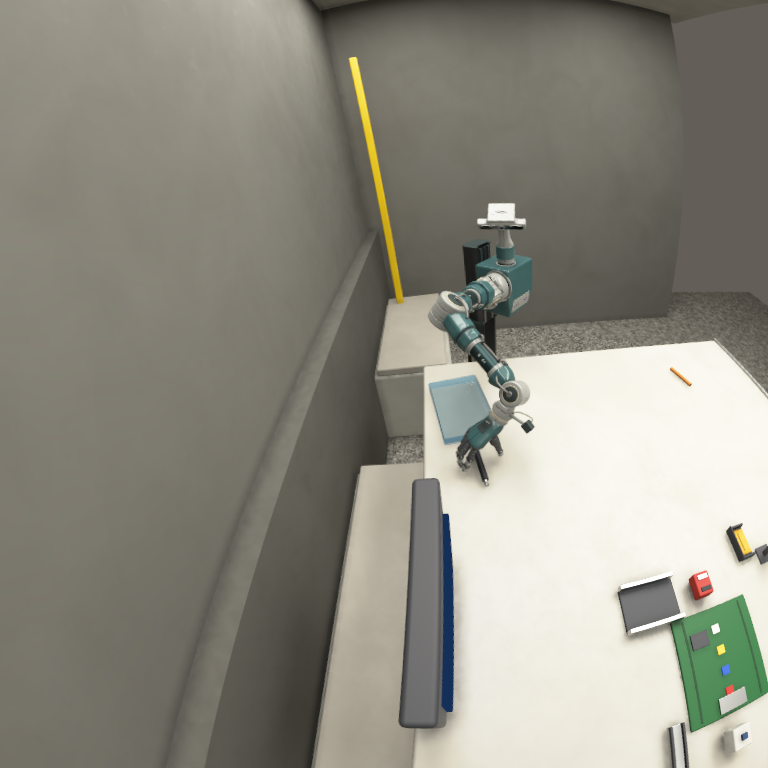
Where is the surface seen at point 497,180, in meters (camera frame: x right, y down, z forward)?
(0.887, -1.590, 2.490)

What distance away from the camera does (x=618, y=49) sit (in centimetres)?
160.7

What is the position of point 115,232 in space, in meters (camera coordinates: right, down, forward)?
(-0.446, -0.251, 0.463)

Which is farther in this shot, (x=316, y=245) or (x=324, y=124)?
(x=324, y=124)

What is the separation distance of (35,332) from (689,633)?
1298mm

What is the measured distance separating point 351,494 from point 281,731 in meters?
0.94

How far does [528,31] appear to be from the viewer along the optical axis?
1.69m

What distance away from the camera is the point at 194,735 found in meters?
0.37

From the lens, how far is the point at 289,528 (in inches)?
33.72

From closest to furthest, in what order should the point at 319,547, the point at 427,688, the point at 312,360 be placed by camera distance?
1. the point at 427,688
2. the point at 319,547
3. the point at 312,360

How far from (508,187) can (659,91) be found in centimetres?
173.6

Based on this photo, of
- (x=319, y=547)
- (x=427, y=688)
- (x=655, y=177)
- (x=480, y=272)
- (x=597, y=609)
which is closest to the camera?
(x=427, y=688)

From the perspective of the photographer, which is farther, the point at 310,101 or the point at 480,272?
the point at 310,101

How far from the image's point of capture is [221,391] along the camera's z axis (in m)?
0.78

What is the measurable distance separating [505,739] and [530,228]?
123.55 inches

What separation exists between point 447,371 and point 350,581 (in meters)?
0.86

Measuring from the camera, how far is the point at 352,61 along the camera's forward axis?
171.4 centimetres

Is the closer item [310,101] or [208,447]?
[208,447]

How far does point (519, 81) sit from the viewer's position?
1.97 m

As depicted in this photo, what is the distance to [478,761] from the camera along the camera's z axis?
1.378ft

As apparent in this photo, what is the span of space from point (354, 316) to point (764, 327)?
4.43 m

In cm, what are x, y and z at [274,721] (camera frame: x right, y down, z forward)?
(-24.9, 76.7, 56.3)

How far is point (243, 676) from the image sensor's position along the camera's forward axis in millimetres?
525
